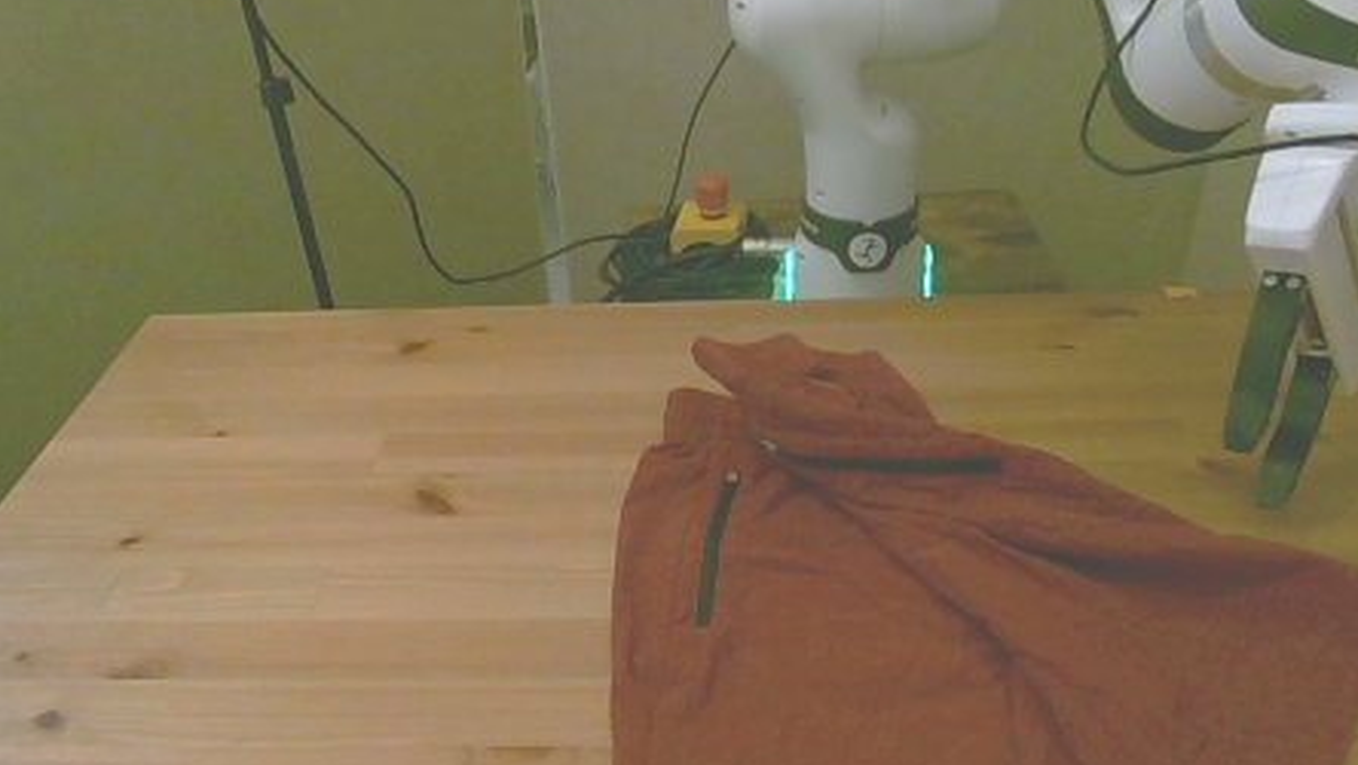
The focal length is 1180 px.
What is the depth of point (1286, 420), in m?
0.726
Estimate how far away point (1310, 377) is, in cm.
72.9
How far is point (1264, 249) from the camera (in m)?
0.651
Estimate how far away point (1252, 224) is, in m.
0.644
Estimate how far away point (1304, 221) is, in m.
0.627
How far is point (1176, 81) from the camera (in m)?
0.761
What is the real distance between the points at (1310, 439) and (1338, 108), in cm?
19.6
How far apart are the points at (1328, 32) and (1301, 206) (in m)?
0.126
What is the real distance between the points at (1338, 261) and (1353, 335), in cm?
7.6
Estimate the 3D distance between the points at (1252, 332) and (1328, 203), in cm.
7.8
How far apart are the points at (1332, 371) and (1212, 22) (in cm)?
22.4
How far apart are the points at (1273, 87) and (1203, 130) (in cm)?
6.8
